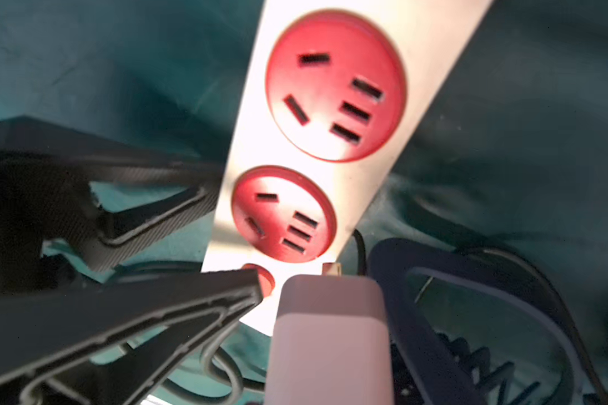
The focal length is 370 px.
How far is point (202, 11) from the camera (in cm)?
12.1
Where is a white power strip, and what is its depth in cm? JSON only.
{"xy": [429, 18], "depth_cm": 7.9}
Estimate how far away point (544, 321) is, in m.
0.139
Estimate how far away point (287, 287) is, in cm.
8.7
